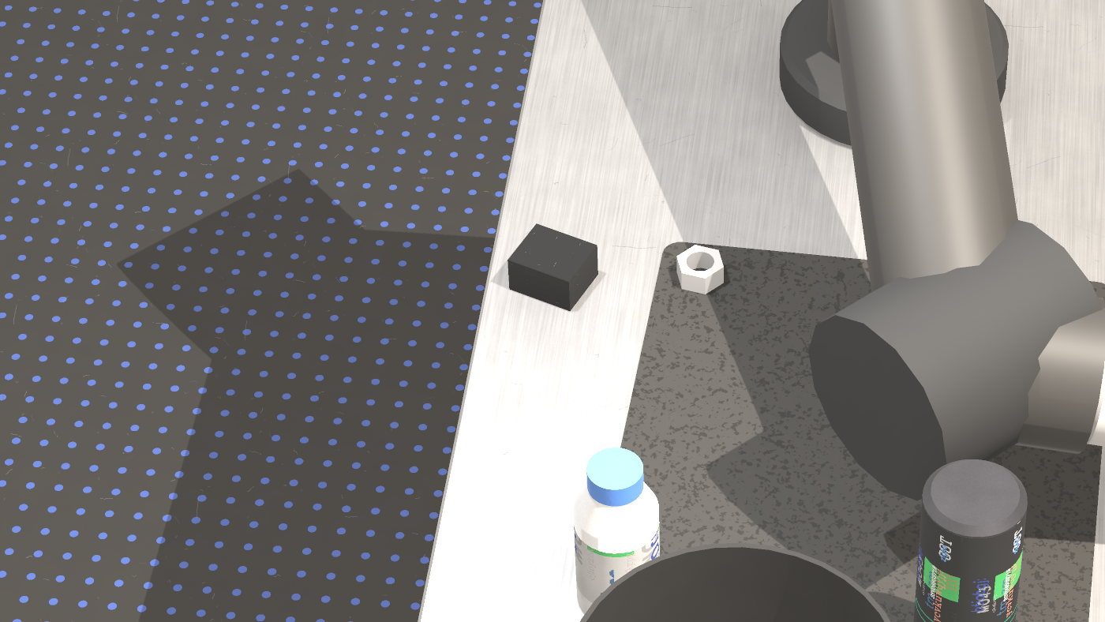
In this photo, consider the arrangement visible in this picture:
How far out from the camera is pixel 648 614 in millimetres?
1722

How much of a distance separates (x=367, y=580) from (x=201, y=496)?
18.1 cm

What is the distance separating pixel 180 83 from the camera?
3295mm

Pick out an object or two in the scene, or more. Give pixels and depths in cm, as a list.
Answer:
- nut (700, 260): 198.3 cm

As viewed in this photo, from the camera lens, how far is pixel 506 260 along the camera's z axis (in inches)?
78.71

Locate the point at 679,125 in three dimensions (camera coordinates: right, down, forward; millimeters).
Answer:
(80, -117, 2081)

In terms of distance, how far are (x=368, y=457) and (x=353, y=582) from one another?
0.477ft

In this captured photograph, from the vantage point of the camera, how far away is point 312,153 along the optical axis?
10.546 ft

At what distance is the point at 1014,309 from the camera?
67.61 inches

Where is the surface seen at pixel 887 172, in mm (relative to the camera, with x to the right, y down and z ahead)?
(179, -74, 1761)

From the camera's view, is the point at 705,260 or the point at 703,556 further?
the point at 705,260

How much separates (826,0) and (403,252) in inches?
41.80

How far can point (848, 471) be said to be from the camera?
1.867 meters

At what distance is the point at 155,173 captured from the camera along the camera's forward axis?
320.2 centimetres

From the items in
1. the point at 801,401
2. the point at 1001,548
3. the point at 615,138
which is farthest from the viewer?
the point at 615,138

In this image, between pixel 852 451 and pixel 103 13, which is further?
pixel 103 13

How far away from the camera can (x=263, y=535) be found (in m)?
2.866

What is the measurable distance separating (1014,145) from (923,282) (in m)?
0.352
